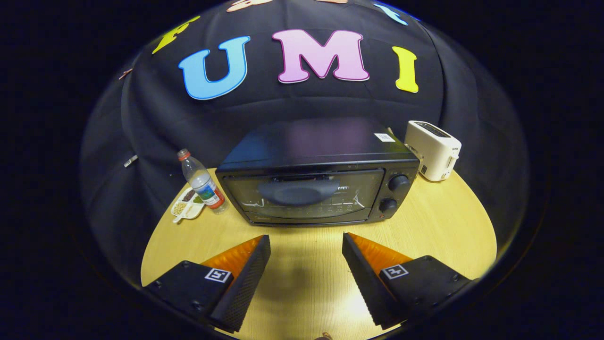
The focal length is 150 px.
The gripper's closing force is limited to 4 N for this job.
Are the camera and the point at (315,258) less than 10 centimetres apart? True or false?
False

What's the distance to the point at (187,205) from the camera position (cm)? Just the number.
37.3

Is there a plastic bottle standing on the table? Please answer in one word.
Yes

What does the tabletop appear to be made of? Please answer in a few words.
Light-coloured wood

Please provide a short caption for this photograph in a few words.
Gripper facing a black toaster oven

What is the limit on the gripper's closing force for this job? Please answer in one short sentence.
The gripper's closing force is limited to 4 N.

